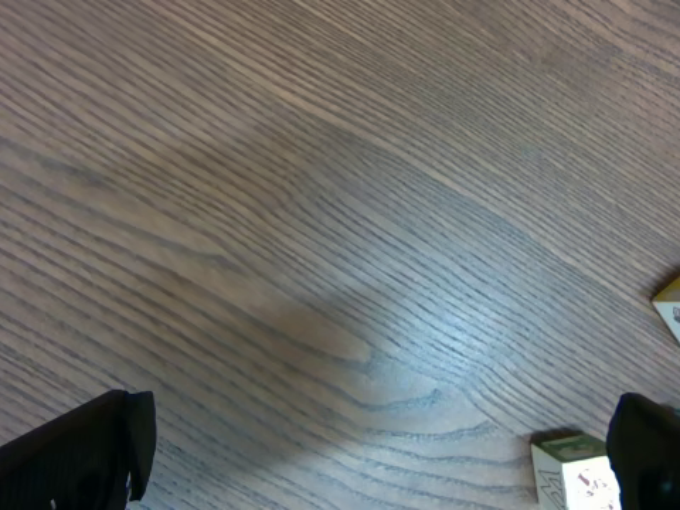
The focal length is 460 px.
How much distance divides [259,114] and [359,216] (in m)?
0.069

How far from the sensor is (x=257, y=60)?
228 mm

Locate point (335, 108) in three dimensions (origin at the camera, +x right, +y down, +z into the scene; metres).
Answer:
(-0.002, -0.073, 0.228)

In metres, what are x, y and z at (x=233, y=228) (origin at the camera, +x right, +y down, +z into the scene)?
(-0.050, -0.012, 0.219)

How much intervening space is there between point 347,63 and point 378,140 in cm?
4.3

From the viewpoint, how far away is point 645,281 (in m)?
0.233

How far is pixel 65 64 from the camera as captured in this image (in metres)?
0.220

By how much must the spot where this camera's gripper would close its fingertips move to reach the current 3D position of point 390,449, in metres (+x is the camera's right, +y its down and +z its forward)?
(0.019, 0.058, 0.119)

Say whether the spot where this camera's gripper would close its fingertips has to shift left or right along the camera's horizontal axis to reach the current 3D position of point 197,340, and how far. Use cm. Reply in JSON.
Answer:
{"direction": "left", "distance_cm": 6.9}

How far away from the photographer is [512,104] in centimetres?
23.6

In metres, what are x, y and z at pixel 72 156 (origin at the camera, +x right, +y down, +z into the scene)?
(-0.122, -0.045, 0.216)

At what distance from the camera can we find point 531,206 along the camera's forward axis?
0.232 metres

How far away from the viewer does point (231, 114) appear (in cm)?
22.4

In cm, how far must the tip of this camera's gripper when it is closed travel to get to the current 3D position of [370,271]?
13.0

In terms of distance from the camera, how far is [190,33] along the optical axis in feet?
0.743

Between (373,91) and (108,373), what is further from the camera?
(373,91)

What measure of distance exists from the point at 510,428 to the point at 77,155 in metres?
0.242

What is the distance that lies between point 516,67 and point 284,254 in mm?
157

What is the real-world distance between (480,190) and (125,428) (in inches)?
7.54

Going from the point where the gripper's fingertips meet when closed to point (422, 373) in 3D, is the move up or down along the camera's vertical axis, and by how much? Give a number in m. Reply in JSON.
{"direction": "down", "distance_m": 0.023}

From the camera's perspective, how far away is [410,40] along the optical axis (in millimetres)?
235

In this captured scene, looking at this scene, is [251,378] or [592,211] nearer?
[251,378]

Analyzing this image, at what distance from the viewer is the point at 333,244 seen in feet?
0.728

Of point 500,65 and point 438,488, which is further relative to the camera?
point 500,65

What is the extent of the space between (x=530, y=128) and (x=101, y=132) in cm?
21.1
